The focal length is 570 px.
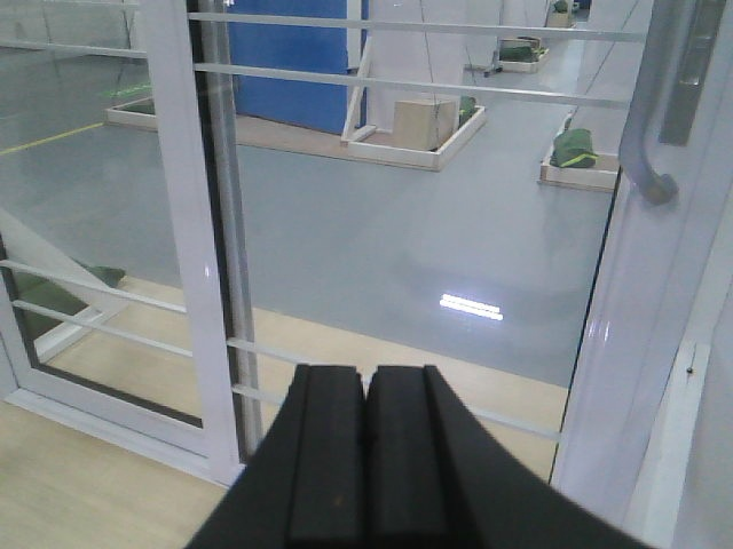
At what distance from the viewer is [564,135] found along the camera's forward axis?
64.8 cm

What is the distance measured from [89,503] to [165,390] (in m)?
0.256

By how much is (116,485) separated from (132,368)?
240mm

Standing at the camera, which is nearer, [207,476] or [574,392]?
[574,392]

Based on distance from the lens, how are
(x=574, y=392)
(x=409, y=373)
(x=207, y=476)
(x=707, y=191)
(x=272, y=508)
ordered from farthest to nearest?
(x=207, y=476)
(x=574, y=392)
(x=707, y=191)
(x=409, y=373)
(x=272, y=508)

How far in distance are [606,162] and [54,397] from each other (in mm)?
1353

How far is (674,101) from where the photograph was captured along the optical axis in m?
0.573

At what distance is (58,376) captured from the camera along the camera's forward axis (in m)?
1.366

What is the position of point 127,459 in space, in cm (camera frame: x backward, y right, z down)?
(-126.4, -51.7, 45.0)

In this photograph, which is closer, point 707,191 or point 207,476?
point 707,191

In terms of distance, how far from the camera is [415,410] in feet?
0.325

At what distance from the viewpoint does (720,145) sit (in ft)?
1.887

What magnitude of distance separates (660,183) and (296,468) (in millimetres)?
604

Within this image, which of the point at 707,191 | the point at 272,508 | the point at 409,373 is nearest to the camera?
the point at 272,508

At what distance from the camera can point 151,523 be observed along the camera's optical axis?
1.120m

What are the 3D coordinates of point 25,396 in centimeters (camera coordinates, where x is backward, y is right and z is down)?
(-142.6, -83.6, 35.0)

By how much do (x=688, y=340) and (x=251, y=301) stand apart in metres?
0.640

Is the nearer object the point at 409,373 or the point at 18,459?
the point at 409,373

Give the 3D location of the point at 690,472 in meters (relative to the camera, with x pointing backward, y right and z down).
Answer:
(-0.741, 0.425, 0.282)

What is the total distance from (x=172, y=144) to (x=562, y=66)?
56.6cm

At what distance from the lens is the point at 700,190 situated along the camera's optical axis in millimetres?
599

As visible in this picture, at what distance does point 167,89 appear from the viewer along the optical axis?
2.721ft

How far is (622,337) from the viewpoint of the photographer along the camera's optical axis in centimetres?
70.4
